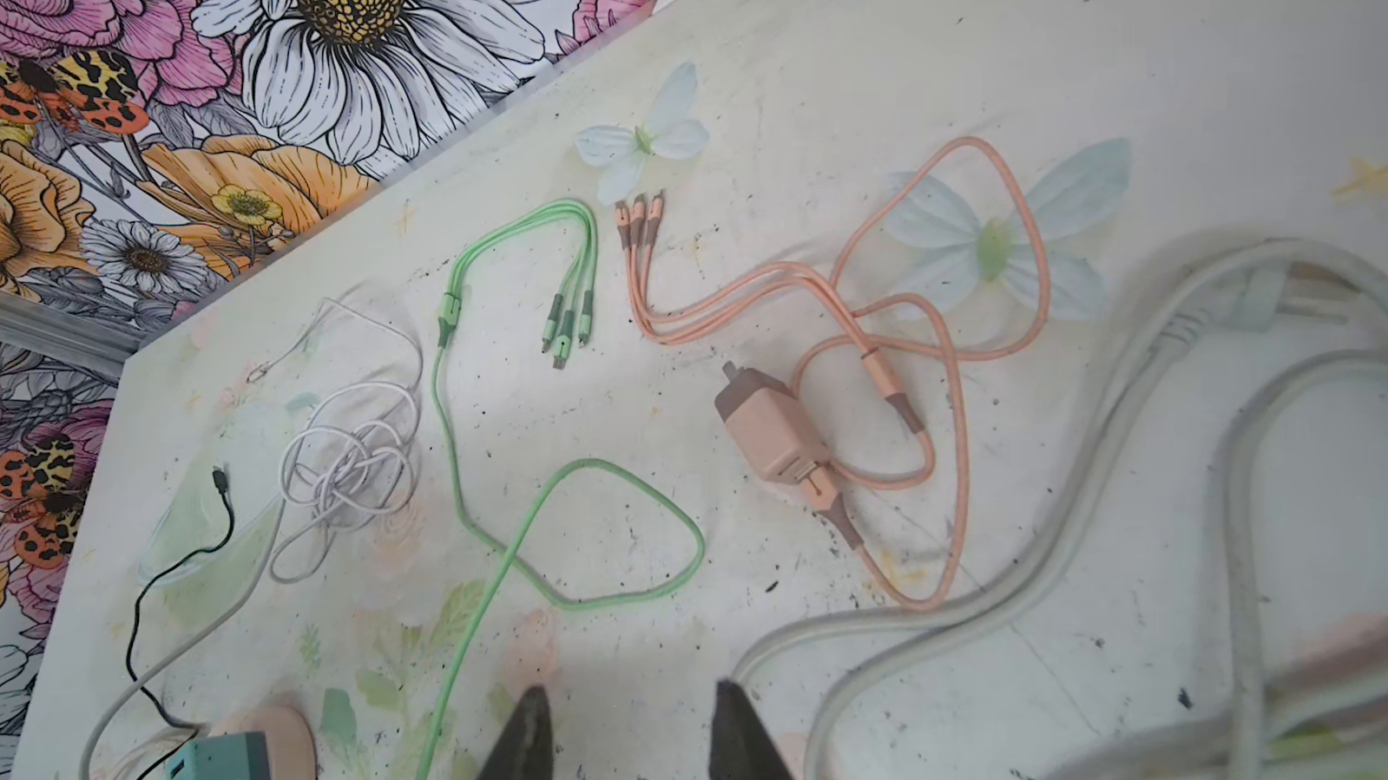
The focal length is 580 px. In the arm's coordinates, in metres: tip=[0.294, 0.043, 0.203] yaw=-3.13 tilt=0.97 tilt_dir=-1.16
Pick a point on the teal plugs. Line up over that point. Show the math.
Teal plugs: at (212, 772)
Where the gripper would land: (855, 667)
Error right in the image: about -0.357 m
Error up in the image: about -0.061 m
Image right, in the arm's axes = (cos(yaw), sin(yaw)) = (cos(-3.13), sin(-3.13)) = (-1.000, -0.012)
Image up, in the arm's axes = (-sin(yaw), cos(yaw)) = (0.012, -1.000)
Move = error right * image right + error up * image up = -0.357 * (-1.000, -0.012) + (-0.061) * (0.012, -1.000) = (0.356, 0.065) m
New position = tip + move = (0.294, 0.043) + (0.356, 0.065) = (0.650, 0.108) m
Distance to move = sqrt(0.356^2 + 0.065^2) = 0.362 m
Lined up already (within 0.02 m)? 0.362 >= 0.02, so no
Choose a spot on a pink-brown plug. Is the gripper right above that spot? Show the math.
Pink-brown plug: at (775, 432)
Where the gripper would land: (855, 667)
Error right in the image: about -0.016 m
Error up in the image: about 0.090 m
Image right, in the arm's axes = (cos(yaw), sin(yaw)) = (cos(-3.13), sin(-3.13)) = (-1.000, -0.012)
Image up, in the arm's axes = (-sin(yaw), cos(yaw)) = (0.012, -1.000)
Move = error right * image right + error up * image up = -0.016 * (-1.000, -0.012) + 0.090 * (0.012, -1.000) = (0.017, -0.090) m
New position = tip + move = (0.294, 0.043) + (0.017, -0.090) = (0.311, -0.047) m
Distance to move = sqrt(0.017^2 + (-0.090)^2) = 0.092 m
Lined up (within 0.02 m)? 0.092 >= 0.02, so no
